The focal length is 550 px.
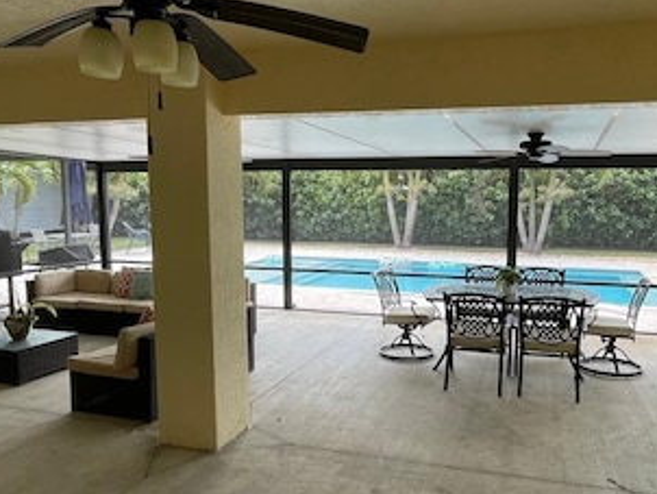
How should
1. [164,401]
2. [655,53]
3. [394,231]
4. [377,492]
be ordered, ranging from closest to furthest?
1. [655,53]
2. [377,492]
3. [164,401]
4. [394,231]

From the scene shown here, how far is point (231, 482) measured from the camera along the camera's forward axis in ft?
10.2

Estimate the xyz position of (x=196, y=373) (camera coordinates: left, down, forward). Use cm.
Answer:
(78, 78, 348)

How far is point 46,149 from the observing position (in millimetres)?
7768

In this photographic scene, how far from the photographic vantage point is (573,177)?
938 centimetres

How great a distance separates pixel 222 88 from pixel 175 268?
3.71 feet

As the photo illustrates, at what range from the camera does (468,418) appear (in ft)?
12.7

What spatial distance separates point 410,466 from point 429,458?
0.56 ft

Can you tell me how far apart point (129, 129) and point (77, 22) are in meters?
3.88

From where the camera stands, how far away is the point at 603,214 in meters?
9.99

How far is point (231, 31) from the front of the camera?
2972 millimetres

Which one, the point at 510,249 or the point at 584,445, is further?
the point at 510,249

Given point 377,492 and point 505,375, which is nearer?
point 377,492

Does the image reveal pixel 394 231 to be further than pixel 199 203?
Yes

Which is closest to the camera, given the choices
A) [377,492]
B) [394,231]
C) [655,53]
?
[655,53]

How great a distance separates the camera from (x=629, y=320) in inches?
192

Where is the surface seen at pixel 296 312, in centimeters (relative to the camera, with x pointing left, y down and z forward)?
(38, 95, 797)

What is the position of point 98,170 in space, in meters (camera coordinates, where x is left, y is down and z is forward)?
(3.59, -1.21, 9.34)

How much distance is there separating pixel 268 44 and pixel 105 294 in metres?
4.97

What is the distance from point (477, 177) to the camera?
393 inches

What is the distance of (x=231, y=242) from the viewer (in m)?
3.56

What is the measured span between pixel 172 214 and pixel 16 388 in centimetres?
257

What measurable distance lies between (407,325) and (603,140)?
9.01ft
